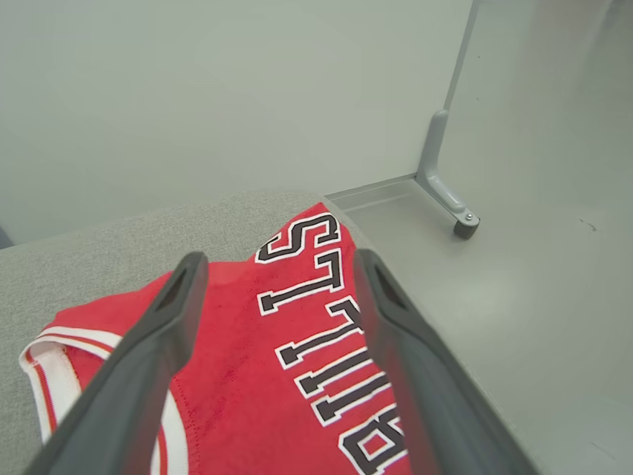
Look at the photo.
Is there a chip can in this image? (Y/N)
N
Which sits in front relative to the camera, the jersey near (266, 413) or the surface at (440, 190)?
the jersey near (266, 413)
